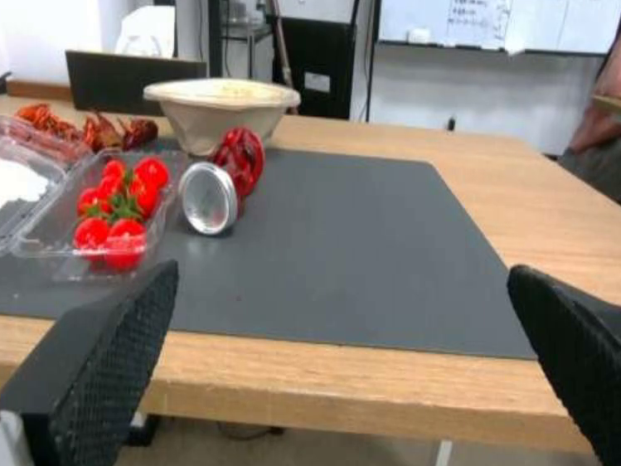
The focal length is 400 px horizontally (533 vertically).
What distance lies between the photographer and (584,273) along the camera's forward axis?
334mm

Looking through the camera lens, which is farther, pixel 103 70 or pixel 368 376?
pixel 103 70

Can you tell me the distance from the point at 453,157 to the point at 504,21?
88.25 inches

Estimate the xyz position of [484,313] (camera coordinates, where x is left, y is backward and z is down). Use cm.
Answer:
(-12.1, -28.0, 4.2)

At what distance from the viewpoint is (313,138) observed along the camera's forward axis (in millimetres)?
664

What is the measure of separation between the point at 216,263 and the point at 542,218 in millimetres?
338

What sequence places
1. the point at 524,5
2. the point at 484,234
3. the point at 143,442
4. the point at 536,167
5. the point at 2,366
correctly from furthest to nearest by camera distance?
the point at 524,5, the point at 143,442, the point at 536,167, the point at 484,234, the point at 2,366

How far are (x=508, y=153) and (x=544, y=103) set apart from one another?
103.23 inches

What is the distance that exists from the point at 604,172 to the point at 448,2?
1.214m

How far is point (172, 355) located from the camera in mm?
230

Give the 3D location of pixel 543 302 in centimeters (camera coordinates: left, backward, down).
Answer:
(-5.9, -10.2, 1.3)

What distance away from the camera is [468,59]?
2.758 meters

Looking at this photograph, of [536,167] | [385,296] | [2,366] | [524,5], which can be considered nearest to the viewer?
[2,366]

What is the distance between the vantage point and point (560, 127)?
9.473 ft

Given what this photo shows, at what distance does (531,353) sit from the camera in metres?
0.246

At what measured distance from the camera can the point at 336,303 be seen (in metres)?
0.280

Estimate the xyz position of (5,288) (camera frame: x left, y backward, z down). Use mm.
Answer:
(210, -270, 29)

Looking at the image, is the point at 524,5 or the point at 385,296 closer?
the point at 385,296

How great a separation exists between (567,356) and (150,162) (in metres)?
0.402

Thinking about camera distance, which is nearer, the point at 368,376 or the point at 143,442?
the point at 368,376

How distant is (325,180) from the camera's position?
492 millimetres

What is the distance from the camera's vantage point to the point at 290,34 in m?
2.618

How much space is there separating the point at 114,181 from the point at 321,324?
23.0 cm
